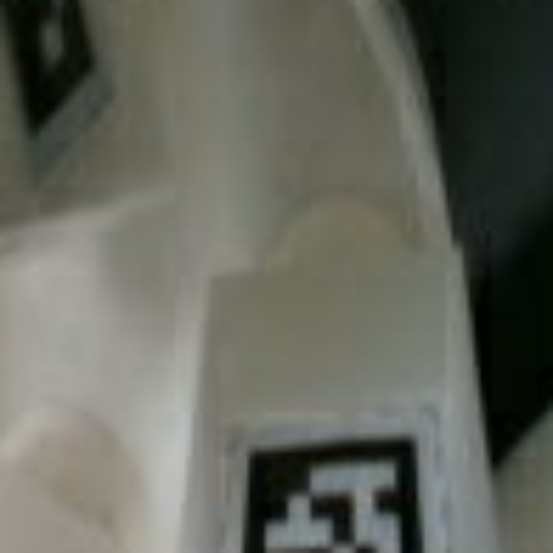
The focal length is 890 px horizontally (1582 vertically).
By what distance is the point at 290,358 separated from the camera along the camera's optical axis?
9.3 cm

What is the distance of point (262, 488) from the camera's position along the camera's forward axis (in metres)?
0.085

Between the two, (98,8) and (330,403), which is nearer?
(330,403)

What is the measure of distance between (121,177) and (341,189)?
5.0 cm

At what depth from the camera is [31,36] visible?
0.093 m

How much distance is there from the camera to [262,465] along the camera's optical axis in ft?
0.282

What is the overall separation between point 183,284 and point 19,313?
1.20 inches

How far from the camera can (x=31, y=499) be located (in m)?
0.138

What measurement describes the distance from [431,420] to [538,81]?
77 mm

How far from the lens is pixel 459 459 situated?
84 millimetres

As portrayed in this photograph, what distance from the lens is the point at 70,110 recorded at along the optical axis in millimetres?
100

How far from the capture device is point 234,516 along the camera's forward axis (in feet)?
0.274

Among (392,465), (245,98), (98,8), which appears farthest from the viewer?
(245,98)

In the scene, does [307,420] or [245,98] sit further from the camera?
[245,98]

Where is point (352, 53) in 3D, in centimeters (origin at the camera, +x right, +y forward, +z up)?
(1.3, 14.6, 2.1)

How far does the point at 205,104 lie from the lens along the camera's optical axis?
0.152 metres

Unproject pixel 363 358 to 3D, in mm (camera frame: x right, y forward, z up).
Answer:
(9, 91, -5)

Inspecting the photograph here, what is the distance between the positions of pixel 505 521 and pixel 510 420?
0.016 m

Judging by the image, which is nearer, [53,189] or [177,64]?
[53,189]

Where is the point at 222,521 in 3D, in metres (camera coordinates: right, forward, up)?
(-0.005, 0.083, -0.013)

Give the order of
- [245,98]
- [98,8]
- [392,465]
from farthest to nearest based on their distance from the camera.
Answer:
[245,98] > [98,8] > [392,465]

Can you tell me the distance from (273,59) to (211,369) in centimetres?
6.1
